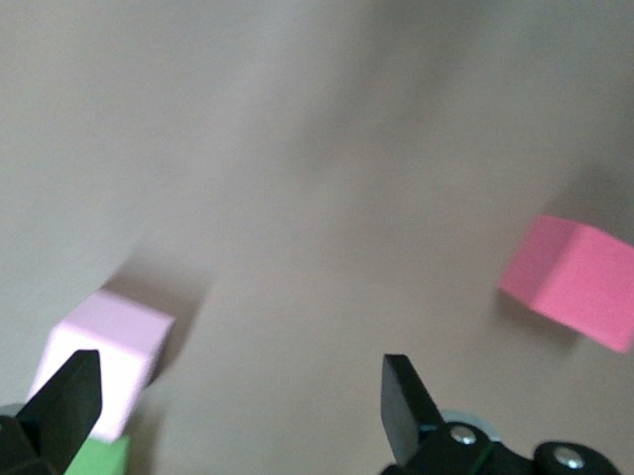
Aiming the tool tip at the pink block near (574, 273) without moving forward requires one hundred ninety-four millimetres to the right and five millimetres up.
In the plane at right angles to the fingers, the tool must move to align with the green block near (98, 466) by one hundred ten millimetres to the left and one hundred thirty-seven millimetres down.
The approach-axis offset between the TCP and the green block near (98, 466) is one hundred fifty millimetres.
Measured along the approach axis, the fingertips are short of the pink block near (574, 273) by one hundred twenty-six millimetres.
